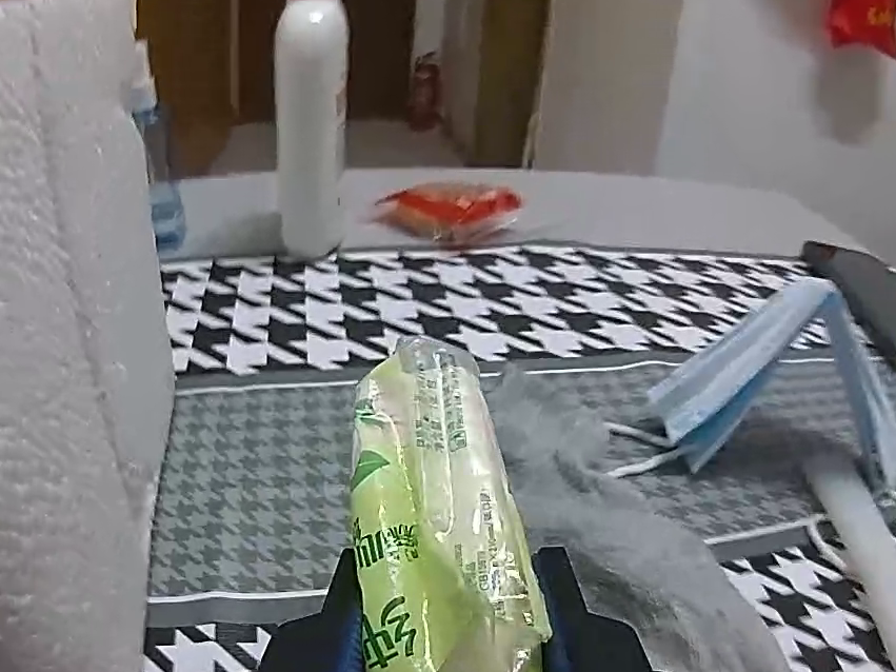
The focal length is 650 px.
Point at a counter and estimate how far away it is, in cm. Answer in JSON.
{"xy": [551, 308], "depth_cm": 33.5}
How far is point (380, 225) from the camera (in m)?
0.41
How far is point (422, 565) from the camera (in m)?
0.10
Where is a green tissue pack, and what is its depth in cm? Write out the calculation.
Pixel: (441, 562)
Opposite edges: (358, 572), (530, 554)
Span in the image = √((530 - 358)² + (572 - 554)²) = 173 px
Actual span ≈ 2.9 cm
Distance from the camera = focal length × actual span / span in the image = 650 × 2.9 / 173 = 10.9 cm
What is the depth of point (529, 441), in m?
0.22
